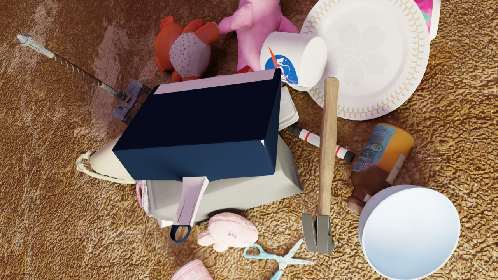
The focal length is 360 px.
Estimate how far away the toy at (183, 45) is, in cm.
79.8
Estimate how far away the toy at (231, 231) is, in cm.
65.5
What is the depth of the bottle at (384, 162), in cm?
60.7
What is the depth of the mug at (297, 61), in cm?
67.6
